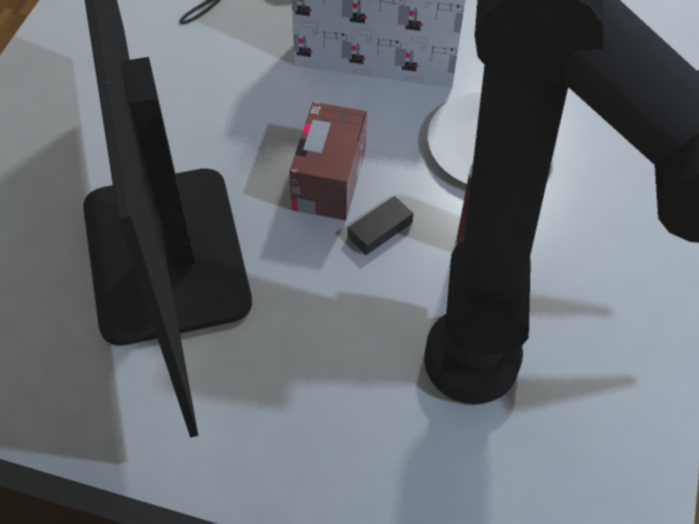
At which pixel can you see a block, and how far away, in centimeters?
(380, 225), 108.8 centimeters

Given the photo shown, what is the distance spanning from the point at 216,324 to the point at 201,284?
0.053 metres

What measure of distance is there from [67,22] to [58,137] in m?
0.211

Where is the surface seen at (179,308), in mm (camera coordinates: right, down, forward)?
(-188, 51, 1035)

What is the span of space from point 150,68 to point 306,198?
287 mm

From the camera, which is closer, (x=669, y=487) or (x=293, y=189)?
(x=669, y=487)

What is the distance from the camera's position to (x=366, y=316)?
3.424 ft

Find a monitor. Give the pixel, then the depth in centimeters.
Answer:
(207, 208), 111.1 centimeters

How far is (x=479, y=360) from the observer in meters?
0.945

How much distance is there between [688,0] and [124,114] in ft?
3.072

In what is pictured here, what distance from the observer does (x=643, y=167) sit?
3.832 ft

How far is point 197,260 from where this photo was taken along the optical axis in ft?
3.511

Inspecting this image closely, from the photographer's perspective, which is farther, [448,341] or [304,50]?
[304,50]

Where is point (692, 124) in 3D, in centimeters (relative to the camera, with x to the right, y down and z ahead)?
(21.2, -8.5, 57.2)

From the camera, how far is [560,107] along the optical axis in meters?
0.653

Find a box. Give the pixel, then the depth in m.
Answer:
(328,160), 1.071 m

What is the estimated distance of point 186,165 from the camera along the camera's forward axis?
1159 mm

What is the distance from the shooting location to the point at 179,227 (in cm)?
100.6

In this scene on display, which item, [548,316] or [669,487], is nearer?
[669,487]

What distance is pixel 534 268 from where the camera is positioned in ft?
3.550
